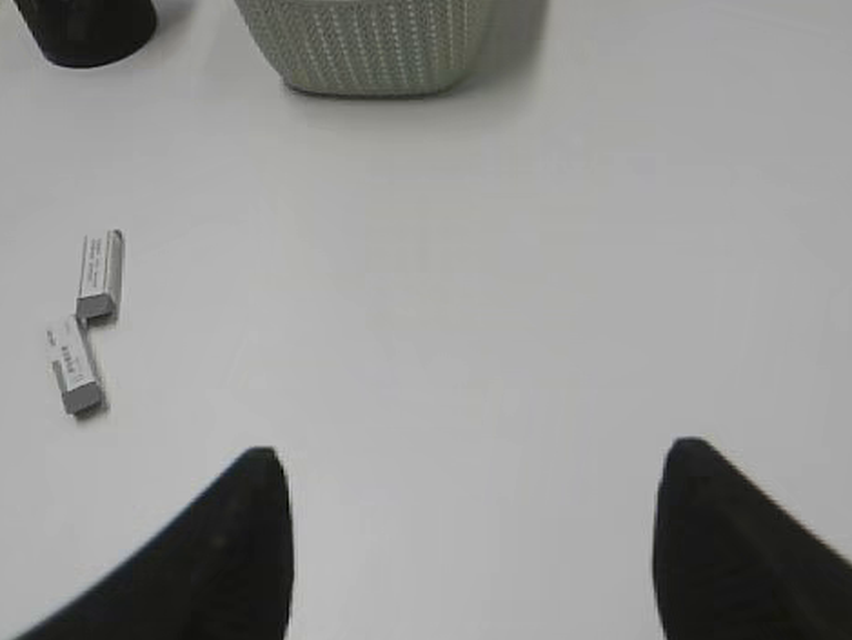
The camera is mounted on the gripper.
To find the eraser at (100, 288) in a copy of this photo flipped top-to-bottom, should you look on the left or right? Answer: left
Which side of the gripper, left or right, faces away from the eraser in the camera image? Answer: right
